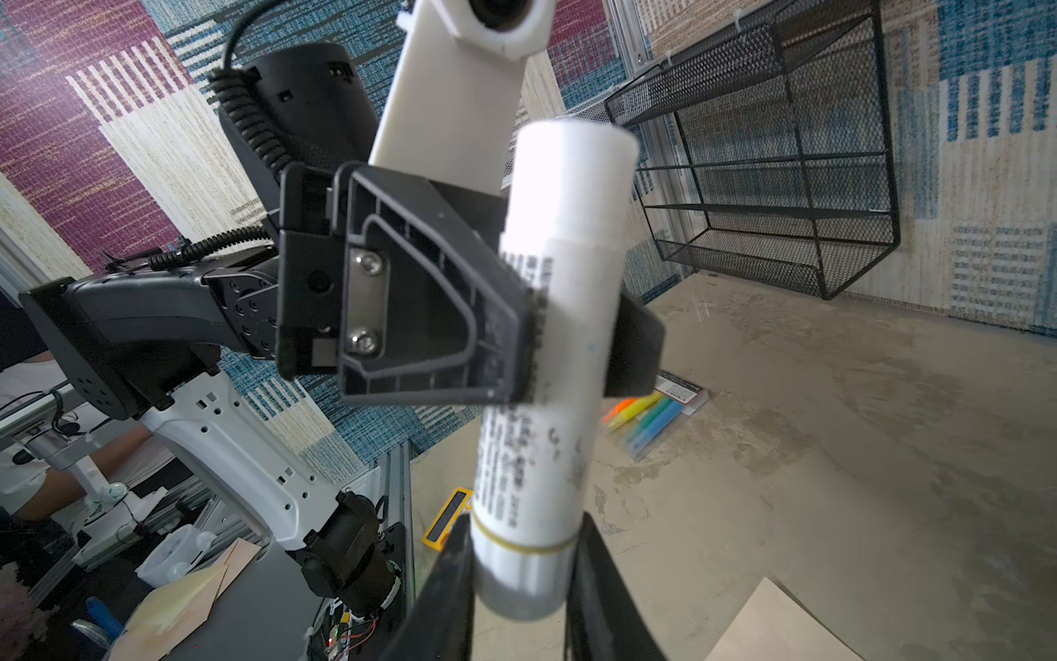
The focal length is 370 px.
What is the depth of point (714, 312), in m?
0.66
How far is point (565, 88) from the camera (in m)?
0.70
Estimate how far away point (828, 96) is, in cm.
45.7
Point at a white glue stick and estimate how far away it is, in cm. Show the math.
Pixel: (574, 159)
Opposite edges: (518, 619), (577, 120)
Size in the image = sqrt((577 - 518)^2 + (619 - 120)^2) = 502 px
Physical size ≈ 9.0 cm
Depth = focal length * physical size / size in the image = 370 * 9.0 / 502 = 6.6 cm
